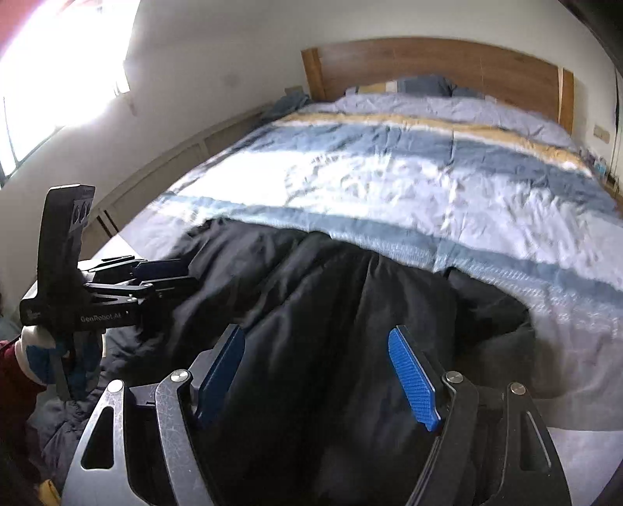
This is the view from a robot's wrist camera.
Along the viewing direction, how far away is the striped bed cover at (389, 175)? It's about 514 mm away.
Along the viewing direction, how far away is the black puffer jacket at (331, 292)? It's about 179 mm away.
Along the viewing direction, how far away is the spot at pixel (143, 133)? It's about 981 mm away.
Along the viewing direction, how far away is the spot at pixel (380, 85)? It's about 1143 mm away.
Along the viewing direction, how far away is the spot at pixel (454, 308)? It's about 169 mm away.
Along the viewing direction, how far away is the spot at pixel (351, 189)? It's about 497 mm away.
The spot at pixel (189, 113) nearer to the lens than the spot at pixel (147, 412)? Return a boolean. false
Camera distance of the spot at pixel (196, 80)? That's 1084 mm.
